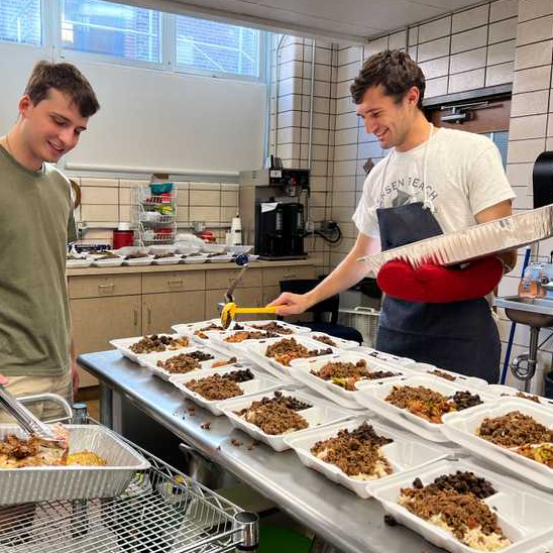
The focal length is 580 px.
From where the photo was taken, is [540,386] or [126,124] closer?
[540,386]

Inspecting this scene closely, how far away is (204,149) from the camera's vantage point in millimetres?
5229

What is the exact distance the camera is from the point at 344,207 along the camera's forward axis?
5.46 meters

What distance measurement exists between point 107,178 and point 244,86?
159 centimetres

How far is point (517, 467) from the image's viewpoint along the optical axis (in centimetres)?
110

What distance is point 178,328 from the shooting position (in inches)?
88.6

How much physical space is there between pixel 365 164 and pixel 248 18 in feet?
5.04

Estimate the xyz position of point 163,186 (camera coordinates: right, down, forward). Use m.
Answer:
(-0.91, -0.73, 4.70)

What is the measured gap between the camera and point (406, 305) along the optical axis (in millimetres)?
1955

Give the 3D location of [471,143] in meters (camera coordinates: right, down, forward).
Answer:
(0.62, -0.42, 1.87)

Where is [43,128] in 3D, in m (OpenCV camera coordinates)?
(-0.62, -0.39, 1.55)

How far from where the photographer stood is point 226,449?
1.31 meters

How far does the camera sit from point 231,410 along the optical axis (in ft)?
4.81

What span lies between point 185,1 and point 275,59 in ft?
4.77

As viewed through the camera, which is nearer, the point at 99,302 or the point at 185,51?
the point at 99,302

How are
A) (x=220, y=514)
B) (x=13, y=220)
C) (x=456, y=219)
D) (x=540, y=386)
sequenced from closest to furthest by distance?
1. (x=220, y=514)
2. (x=13, y=220)
3. (x=456, y=219)
4. (x=540, y=386)

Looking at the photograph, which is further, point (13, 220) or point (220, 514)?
point (13, 220)

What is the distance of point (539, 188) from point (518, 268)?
0.56 m

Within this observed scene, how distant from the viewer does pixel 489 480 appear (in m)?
1.12

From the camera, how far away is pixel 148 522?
103cm

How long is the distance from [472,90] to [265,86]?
211 centimetres

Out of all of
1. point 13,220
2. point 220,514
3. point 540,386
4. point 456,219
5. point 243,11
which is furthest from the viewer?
point 243,11

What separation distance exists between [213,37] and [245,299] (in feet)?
7.87
